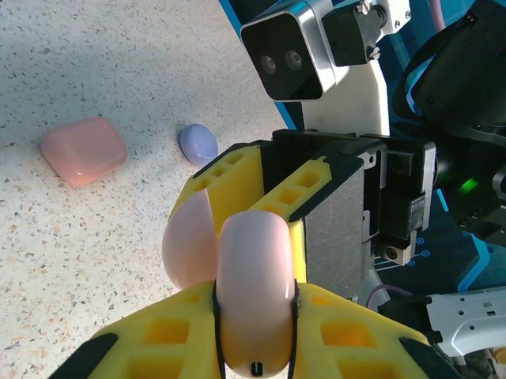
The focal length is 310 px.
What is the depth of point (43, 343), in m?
0.181
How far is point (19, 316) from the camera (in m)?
0.176
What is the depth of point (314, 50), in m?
0.131
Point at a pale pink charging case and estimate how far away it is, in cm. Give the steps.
Pixel: (87, 149)
Endpoints: (51, 165), (117, 133)
Span in pixels = √((117 − 51)² + (165 − 133)²) = 73 px
Physical span ≈ 5.6 cm
Depth = focal length × physical span / span in pixels = 310 × 5.6 / 73 = 23.8 cm
